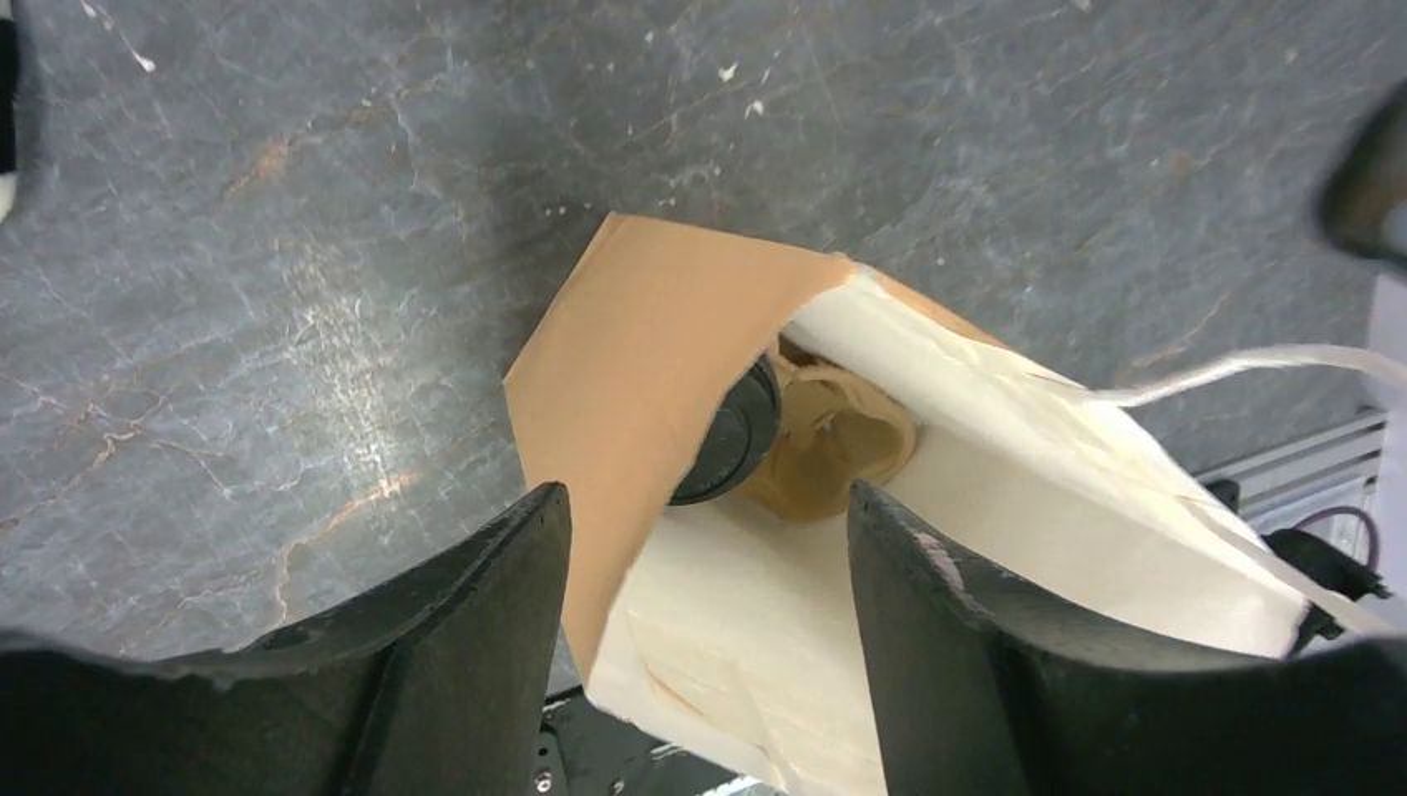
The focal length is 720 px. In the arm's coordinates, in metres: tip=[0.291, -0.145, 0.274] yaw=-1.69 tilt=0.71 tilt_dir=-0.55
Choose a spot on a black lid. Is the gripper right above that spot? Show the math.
Black lid: at (740, 435)
Going straight down, the gripper lands at: (551, 329)
Gap right in the picture ≈ 0.065 m
Gap up in the picture ≈ -0.036 m
Picture right, in the arm's axes = (cos(yaw), sin(yaw)) = (cos(-1.69), sin(-1.69)) = (-0.119, -0.993)
Picture up, in the arm's axes = (-sin(yaw), cos(yaw)) = (0.993, -0.119)
Move = gap right * picture right + gap up * picture up = 0.065 * (-0.119, -0.993) + (-0.036) * (0.993, -0.119) = (-0.043, -0.060) m
Goal = tip + move = (0.291, -0.145) + (-0.043, -0.060) = (0.248, -0.205) m
Distance to move = sqrt((-0.043)^2 + (-0.060)^2) = 0.074 m
Lined up (within 0.02 m)? 0.074 >= 0.02, so no
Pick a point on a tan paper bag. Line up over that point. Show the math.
Tan paper bag: at (1120, 551)
Going straight down, the gripper lands at: (551, 329)
Gap right in the picture ≈ 0.196 m
Gap up in the picture ≈ -0.075 m
Picture right, in the arm's axes = (cos(yaw), sin(yaw)) = (cos(-1.69), sin(-1.69)) = (-0.119, -0.993)
Picture up, in the arm's axes = (-sin(yaw), cos(yaw)) = (0.993, -0.119)
Move = gap right * picture right + gap up * picture up = 0.196 * (-0.119, -0.993) + (-0.075) * (0.993, -0.119) = (-0.098, -0.186) m
Goal = tip + move = (0.291, -0.145) + (-0.098, -0.186) = (0.193, -0.331) m
Distance to move = sqrt((-0.098)^2 + (-0.186)^2) = 0.210 m
Lined up before the move (within 0.02 m)? 0.210 >= 0.02, so no
